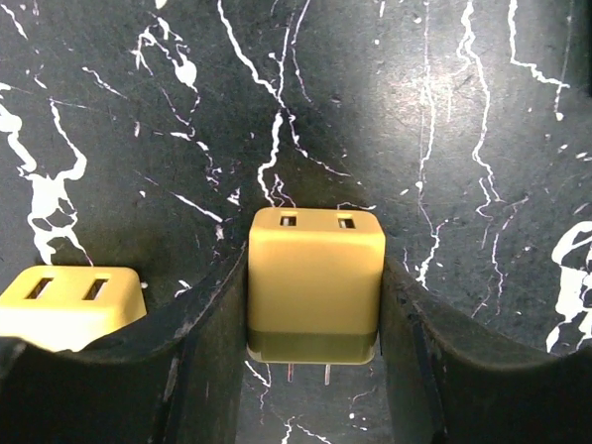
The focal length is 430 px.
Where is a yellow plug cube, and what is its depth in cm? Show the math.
Location: (312, 285)
Edge pixels: (313, 362), (318, 209)
Size in the image = sqrt((318 - 313)**2 + (362 - 209)**2) = 153 px
Real size ~ 4.8 cm
Distance = focal length * real size / size in the image = 430 * 4.8 / 153 = 13.5 cm
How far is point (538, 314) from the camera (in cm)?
17.9
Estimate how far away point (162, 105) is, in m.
0.12
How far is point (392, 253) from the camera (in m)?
0.16
